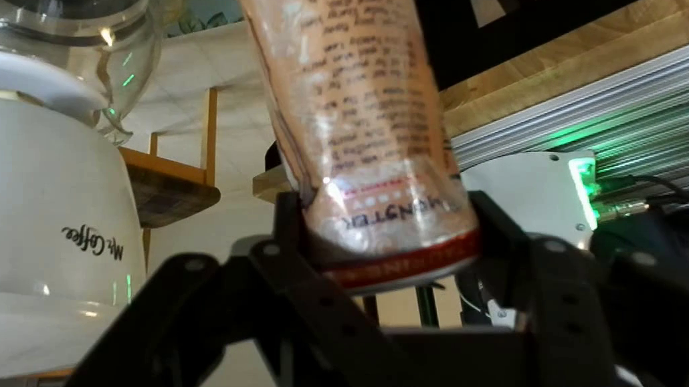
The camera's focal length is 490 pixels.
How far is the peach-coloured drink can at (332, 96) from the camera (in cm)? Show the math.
Physical size ≈ 5.1 cm
Edge pixels: (271, 113), (430, 70)
Apparent size = √((430 - 271)² + (113 - 70)²) = 165 px
Depth = focal length · physical size / apparent size = 490 · 5.1 / 165 = 15.1 cm
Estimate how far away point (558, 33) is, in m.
0.47
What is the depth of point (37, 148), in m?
0.20
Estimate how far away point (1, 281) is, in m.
0.16
